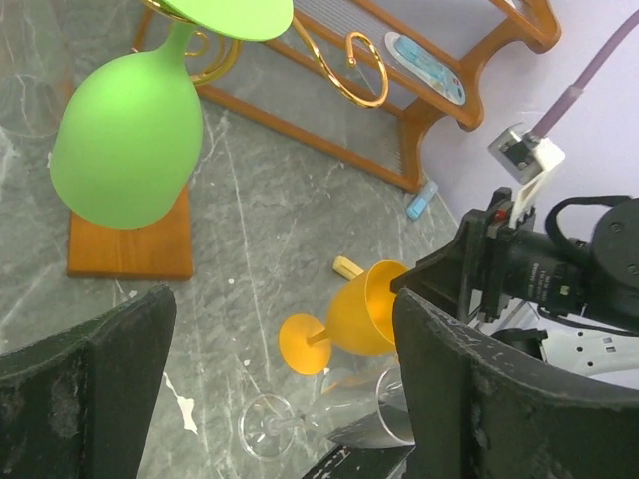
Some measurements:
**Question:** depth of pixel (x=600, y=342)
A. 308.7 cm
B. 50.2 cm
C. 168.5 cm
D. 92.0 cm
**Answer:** B

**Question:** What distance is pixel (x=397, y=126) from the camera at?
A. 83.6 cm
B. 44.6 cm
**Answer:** A

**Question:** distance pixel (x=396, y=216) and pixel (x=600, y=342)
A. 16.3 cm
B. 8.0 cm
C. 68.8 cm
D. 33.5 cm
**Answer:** D

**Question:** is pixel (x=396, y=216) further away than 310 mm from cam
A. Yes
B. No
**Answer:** A

